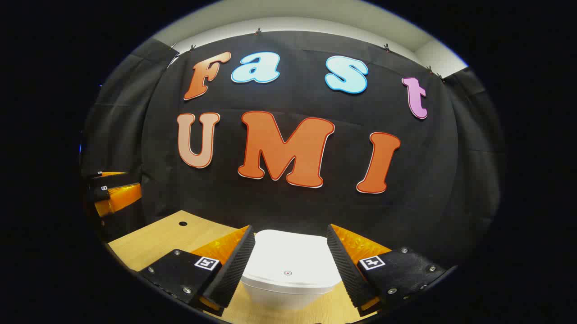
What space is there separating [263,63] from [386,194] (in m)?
0.940

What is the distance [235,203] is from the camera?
2.177 ft

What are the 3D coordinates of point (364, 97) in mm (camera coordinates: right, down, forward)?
(339, -350, 523)

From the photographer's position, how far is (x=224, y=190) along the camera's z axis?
65.2 cm

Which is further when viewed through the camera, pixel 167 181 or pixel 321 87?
pixel 167 181

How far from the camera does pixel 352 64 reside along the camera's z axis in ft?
1.638

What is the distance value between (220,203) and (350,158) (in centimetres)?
67.6

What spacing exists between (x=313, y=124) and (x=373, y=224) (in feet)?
2.085

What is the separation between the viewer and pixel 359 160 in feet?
1.856

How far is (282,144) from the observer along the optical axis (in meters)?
0.573

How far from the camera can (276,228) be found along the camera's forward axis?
0.677 meters

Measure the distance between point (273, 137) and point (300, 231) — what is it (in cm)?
53.2

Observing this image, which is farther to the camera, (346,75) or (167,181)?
(167,181)

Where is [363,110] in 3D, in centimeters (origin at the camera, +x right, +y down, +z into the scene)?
(32.2, -27.3, 53.3)

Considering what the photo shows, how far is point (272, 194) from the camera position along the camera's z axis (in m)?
0.629

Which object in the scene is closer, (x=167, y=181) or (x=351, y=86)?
(x=351, y=86)

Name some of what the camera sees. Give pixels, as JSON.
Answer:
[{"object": "white desktop bin", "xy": [288, 265]}]

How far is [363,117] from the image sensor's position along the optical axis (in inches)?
21.14
